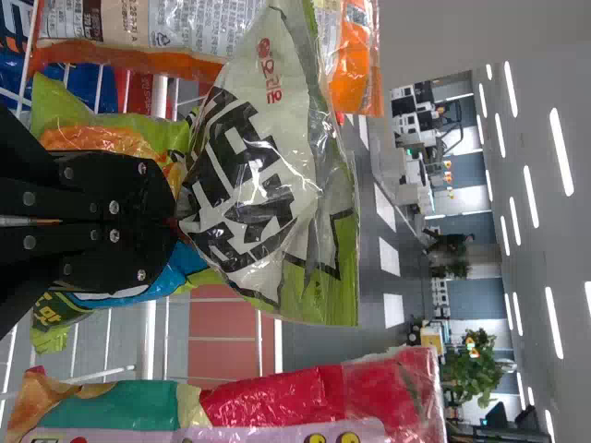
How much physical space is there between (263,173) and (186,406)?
0.412 ft

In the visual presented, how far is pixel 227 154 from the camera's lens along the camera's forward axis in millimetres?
149

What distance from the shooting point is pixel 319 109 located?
0.484ft

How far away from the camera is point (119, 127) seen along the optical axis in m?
0.197

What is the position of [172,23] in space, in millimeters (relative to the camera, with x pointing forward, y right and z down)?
(213, -75, -116)

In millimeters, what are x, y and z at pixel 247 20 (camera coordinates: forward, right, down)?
(223, -32, -123)

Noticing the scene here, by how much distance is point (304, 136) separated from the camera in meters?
0.147

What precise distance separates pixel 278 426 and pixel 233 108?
150 millimetres

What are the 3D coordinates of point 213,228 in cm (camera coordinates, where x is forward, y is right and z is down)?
(14.7, -3.5, 0.4)

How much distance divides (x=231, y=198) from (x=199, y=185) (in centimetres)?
1.7

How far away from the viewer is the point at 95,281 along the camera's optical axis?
0.483ft

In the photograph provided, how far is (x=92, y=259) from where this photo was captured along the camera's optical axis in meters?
0.145

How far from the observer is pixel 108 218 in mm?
145

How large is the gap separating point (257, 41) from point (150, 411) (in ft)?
0.606

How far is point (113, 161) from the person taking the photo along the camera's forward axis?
14.3cm

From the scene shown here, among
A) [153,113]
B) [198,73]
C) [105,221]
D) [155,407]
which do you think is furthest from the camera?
[153,113]

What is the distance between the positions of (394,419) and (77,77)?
29.7 centimetres

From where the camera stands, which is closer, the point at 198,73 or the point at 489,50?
the point at 198,73

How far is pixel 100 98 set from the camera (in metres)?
0.276

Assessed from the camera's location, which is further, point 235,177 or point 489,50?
point 489,50

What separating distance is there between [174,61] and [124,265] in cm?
13.7

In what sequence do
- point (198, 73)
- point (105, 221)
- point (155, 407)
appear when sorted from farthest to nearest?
point (198, 73), point (155, 407), point (105, 221)

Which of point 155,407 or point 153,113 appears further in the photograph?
point 153,113
